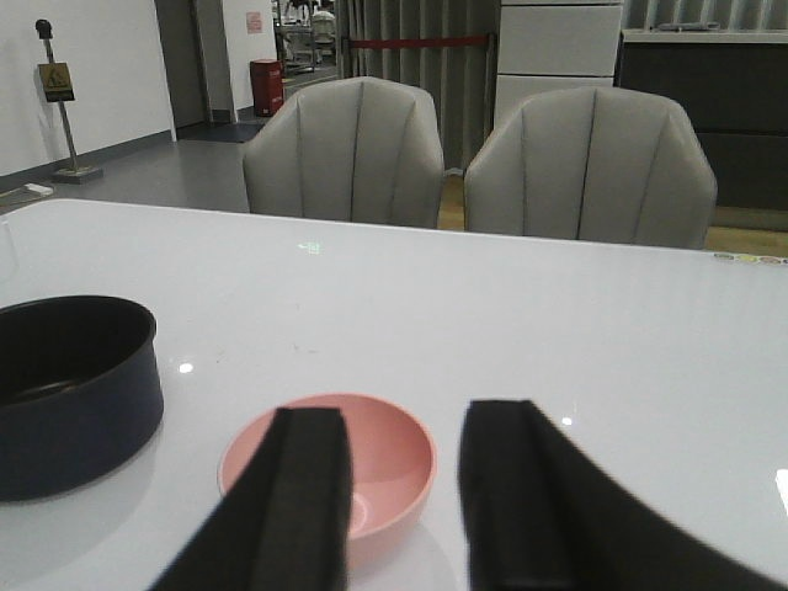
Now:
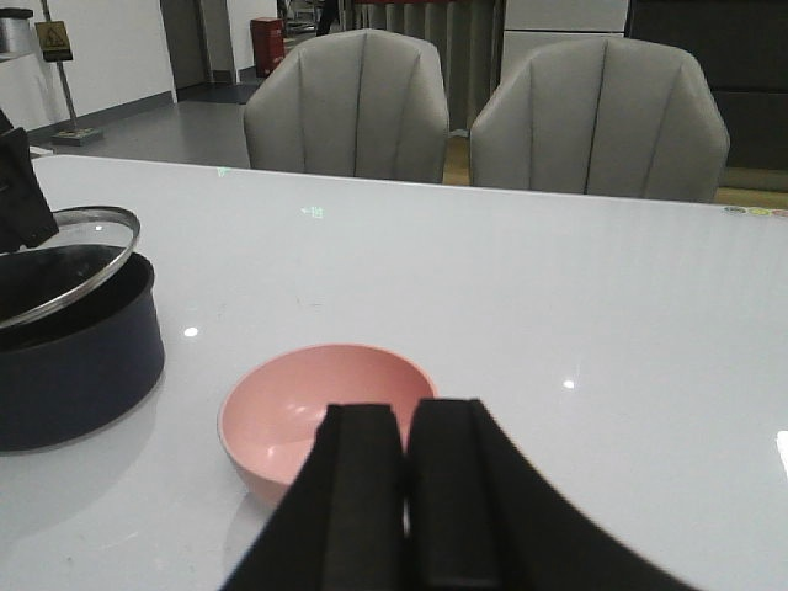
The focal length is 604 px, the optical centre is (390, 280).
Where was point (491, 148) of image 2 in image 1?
[485, 192]
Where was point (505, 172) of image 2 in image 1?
[499, 216]
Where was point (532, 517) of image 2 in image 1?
on the gripper
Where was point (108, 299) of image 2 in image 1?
[110, 349]
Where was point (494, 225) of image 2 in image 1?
[488, 271]
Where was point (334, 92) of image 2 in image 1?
[332, 137]
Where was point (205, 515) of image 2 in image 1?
hidden
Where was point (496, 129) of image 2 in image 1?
[490, 174]
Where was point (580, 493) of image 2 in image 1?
hidden
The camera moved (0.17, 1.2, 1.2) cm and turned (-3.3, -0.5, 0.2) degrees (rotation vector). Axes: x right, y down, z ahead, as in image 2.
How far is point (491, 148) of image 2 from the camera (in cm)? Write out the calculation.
Same point in image 1: (485, 192)
Lens distortion: small
Corrected for the turn = (485, 192) rotated by (3.3, 0.5, -0.2) degrees = (491, 156)
Disparity in y = 156 - 148 = 8 px, too small to triangulate
Depth ≈ 118.5 cm
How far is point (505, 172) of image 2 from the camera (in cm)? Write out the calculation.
Same point in image 1: (499, 216)
Lens distortion: small
Corrected for the turn = (499, 216) rotated by (3.3, 0.5, -0.2) degrees = (505, 180)
Disparity in y = 180 - 172 = 8 px, too small to triangulate
Depth ≈ 121.2 cm
